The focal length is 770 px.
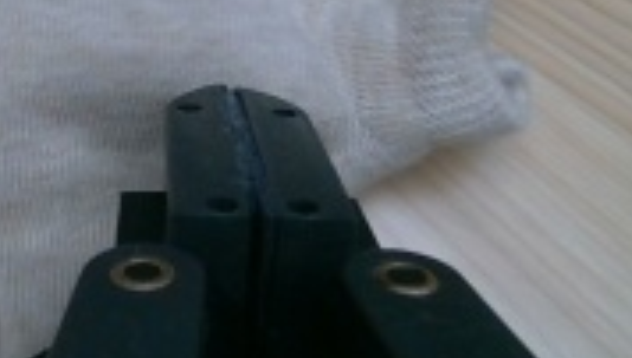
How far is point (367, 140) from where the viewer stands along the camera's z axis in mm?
105

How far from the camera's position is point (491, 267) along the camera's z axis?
0.409 ft

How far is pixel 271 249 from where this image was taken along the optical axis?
7.6 cm

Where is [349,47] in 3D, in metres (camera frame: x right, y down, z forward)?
(0.004, -0.018, 0.108)

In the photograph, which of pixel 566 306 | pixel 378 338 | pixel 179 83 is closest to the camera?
pixel 378 338

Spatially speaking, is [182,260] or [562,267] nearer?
[182,260]

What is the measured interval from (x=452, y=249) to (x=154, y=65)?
2.15 inches

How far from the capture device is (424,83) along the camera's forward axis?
0.349 feet

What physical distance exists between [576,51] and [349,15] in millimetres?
55

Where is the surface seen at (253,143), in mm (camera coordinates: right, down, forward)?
(-7, -4, 87)

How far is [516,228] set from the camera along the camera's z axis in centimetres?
12.9

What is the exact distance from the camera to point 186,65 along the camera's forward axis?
98mm

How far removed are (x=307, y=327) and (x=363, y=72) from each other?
0.042 meters

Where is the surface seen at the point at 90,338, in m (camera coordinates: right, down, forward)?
(-0.018, 0.013, 0.060)

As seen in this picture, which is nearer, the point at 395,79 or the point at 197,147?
the point at 197,147

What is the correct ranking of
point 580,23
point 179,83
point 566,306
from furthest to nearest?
point 580,23 → point 566,306 → point 179,83

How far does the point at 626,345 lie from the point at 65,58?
9.2 cm

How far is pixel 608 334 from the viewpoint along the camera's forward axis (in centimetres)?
12.6

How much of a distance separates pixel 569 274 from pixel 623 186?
0.065 ft

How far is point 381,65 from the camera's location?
0.107 m

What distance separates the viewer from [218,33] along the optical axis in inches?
3.97

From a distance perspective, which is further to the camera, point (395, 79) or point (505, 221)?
point (505, 221)
